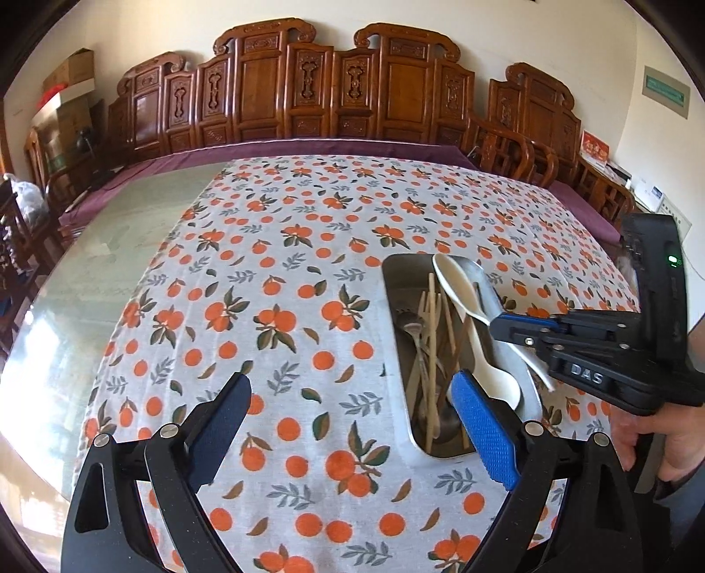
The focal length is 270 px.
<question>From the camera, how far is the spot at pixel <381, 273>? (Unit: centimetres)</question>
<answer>26.4 cm.</answer>
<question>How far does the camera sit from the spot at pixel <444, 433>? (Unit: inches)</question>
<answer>8.5 in.</answer>
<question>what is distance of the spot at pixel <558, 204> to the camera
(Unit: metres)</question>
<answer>0.618 m.</answer>
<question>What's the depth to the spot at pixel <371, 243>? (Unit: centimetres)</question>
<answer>38.9 cm.</answer>
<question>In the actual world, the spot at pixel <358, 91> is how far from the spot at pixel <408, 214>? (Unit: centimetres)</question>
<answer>100.7 cm.</answer>
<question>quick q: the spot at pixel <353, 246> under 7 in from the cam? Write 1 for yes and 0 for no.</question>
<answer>0</answer>
